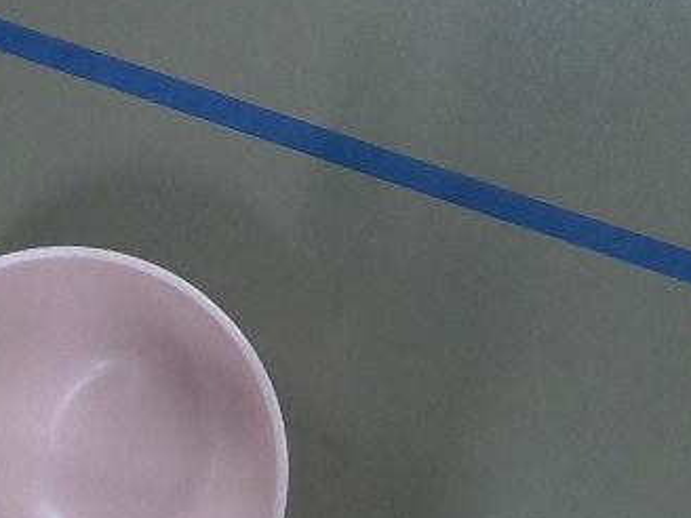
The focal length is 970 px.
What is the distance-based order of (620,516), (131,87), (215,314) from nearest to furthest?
1. (215,314)
2. (620,516)
3. (131,87)

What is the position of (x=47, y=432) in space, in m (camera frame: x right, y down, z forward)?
(-0.093, 0.055, 0.318)

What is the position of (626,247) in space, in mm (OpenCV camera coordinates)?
(93, -4, 313)

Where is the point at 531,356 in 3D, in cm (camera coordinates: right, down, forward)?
(6.1, 3.2, 31.5)

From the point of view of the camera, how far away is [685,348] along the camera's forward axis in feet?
1.01

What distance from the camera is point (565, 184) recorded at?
316 millimetres

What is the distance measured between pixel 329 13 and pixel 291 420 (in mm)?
136

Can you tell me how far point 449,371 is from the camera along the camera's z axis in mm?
317

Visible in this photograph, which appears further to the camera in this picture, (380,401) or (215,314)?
(380,401)

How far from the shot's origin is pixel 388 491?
1.042ft

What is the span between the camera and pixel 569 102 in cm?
31.7

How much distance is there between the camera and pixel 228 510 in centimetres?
30.2

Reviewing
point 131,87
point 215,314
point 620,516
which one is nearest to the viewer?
point 215,314

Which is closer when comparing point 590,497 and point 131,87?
point 590,497

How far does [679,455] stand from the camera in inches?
12.13

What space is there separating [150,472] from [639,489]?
156 mm

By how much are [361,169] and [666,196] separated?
10.2 cm

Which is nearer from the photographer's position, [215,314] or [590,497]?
[215,314]

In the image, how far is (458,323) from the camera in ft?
1.04

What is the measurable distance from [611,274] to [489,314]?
4.2cm

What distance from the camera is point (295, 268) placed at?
32.5cm

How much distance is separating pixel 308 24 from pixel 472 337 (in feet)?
0.39
